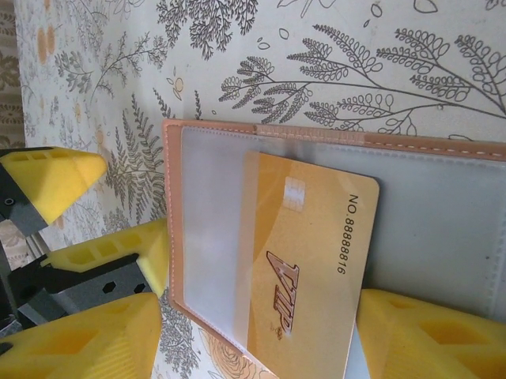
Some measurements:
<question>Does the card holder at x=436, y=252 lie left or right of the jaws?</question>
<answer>Right.</answer>
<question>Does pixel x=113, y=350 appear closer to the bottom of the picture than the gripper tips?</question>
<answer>Yes.</answer>
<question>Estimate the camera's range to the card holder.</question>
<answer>0.083 metres.</answer>
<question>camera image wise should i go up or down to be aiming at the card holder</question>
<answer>Up.</answer>
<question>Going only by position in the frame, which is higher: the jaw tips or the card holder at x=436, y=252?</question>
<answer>The card holder at x=436, y=252.</answer>
